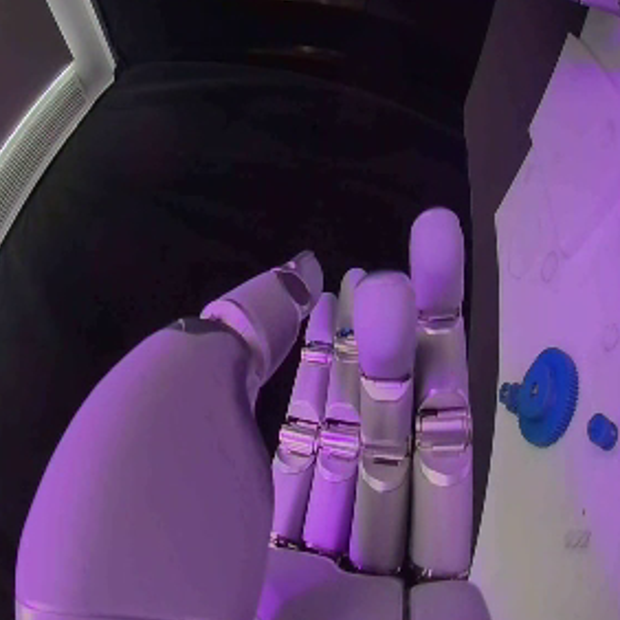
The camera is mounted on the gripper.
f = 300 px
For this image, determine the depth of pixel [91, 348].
735 mm.

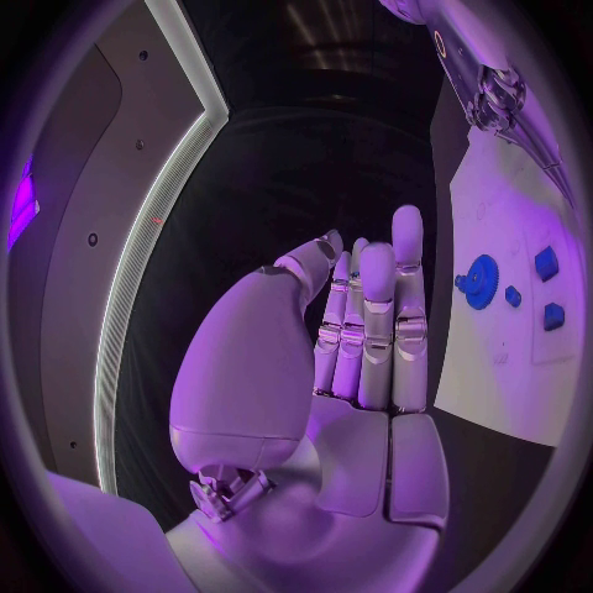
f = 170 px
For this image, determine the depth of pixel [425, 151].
665 mm.

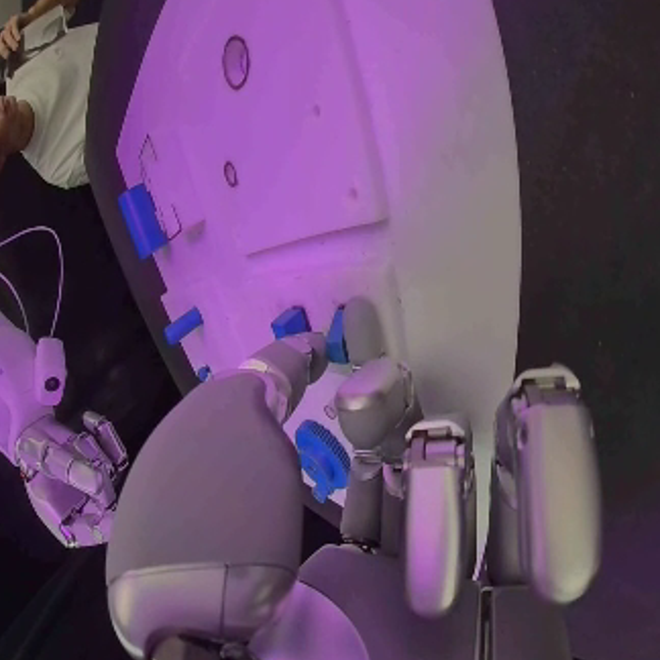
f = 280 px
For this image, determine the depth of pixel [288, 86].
108 mm.

